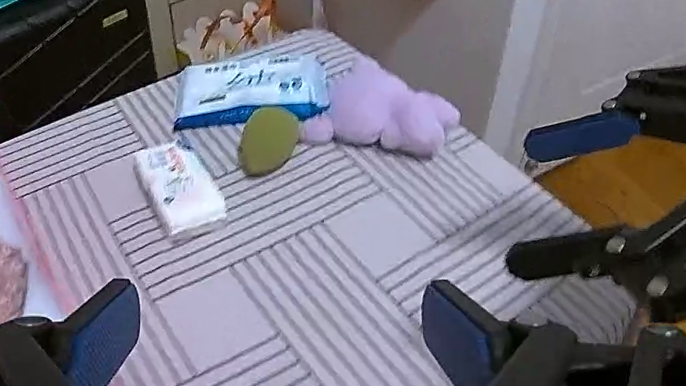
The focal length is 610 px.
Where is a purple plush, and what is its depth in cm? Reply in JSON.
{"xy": [391, 115], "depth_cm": 45.0}
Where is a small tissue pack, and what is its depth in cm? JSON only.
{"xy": [180, 188], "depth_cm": 40.6}
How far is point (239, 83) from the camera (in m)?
0.503
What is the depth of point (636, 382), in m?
0.073
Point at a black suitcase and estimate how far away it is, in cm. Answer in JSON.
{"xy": [58, 46], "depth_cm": 94.2}
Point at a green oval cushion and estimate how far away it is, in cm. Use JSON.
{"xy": [269, 140], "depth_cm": 43.9}
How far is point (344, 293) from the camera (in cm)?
36.8
